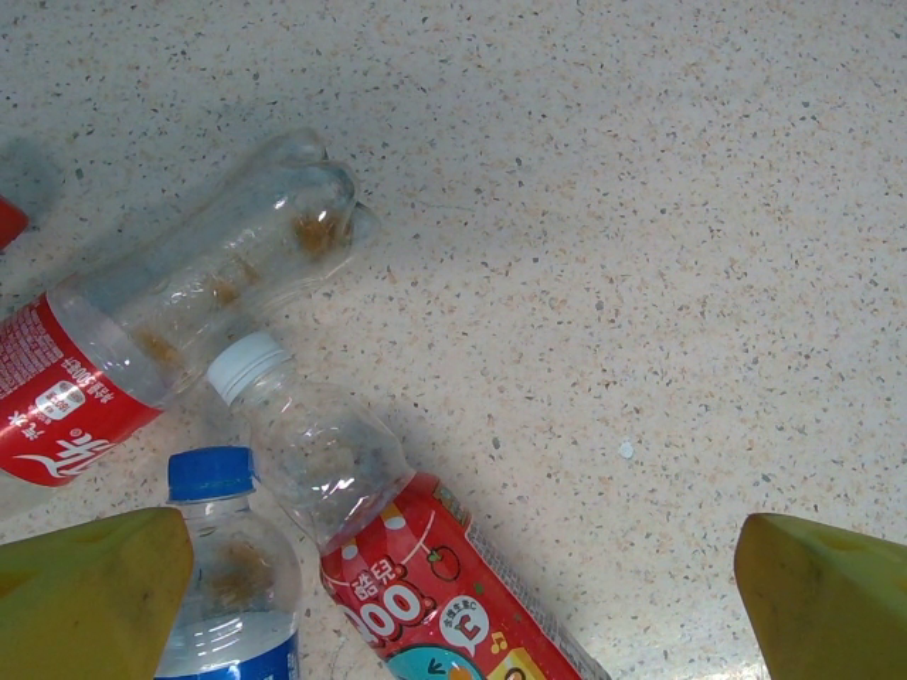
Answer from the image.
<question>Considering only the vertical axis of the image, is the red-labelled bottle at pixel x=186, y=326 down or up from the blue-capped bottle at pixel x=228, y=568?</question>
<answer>up</answer>
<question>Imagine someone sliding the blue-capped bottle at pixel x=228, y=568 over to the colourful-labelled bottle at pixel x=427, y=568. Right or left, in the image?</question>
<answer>right</answer>
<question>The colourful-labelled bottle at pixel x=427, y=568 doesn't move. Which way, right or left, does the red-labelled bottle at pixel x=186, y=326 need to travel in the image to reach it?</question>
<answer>right</answer>
